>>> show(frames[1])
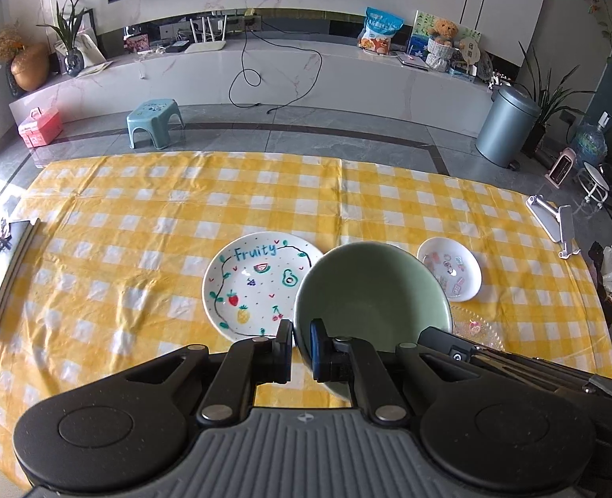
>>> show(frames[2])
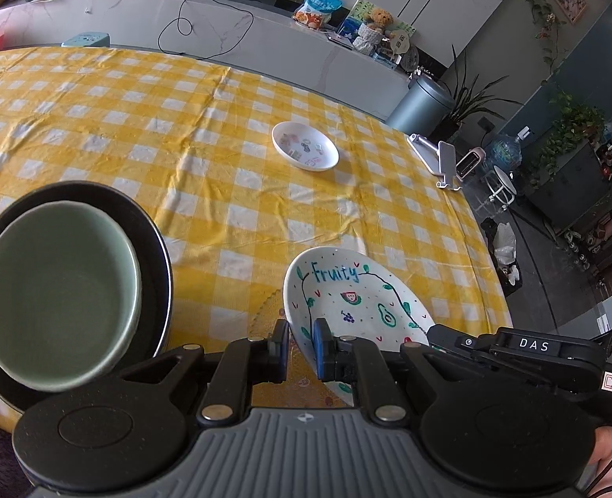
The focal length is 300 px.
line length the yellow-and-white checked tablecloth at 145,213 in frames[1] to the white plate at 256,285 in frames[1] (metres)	0.21
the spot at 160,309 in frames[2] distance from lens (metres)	0.13
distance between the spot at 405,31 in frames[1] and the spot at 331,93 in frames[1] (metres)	0.58
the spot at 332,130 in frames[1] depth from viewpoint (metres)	1.29
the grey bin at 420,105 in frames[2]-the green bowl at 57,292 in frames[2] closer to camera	green bowl
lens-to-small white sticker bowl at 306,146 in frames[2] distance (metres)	0.40
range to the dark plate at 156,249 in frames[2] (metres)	0.14
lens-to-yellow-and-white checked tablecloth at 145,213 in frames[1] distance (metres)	0.39
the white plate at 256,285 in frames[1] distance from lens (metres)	0.33
